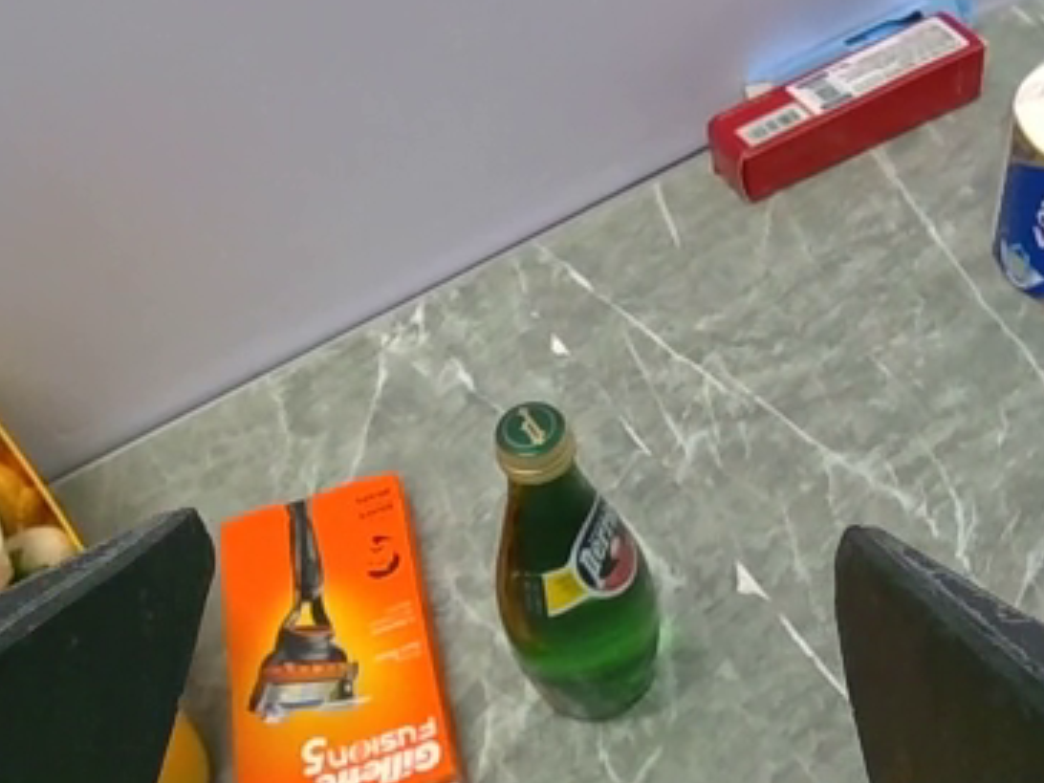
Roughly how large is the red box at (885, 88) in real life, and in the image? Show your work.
Actual size ≈ 19.4 cm
Opposite edges: (714, 168), (982, 44)
Apparent size = √((982 − 714)² + (168 − 44)²) = 295 px
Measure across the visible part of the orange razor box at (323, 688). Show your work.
Actual size ≈ 10.0 cm
Opposite edges: (232, 708), (437, 665)
Apparent size = √((437 − 232)² + (708 − 665)²) = 209 px
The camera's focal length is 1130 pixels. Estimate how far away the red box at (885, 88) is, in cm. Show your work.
Depth = focal length × actual size ÷ apparent size = 1130 × 19.4 ÷ 295 = 74.3 cm
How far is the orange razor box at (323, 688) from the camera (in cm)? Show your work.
Depth = focal length × actual size ÷ apparent size = 1130 × 10.0 ÷ 209 = 54.1 cm
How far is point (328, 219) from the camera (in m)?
0.674
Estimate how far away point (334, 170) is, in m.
0.652
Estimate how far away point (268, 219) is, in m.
0.653
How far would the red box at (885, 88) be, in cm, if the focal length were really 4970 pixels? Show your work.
Depth = focal length × actual size ÷ apparent size = 4970 × 19.4 ÷ 295 = 326.8 cm
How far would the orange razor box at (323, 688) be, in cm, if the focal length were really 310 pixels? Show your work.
Depth = focal length × actual size ÷ apparent size = 310 × 10.0 ÷ 209 = 14.8 cm
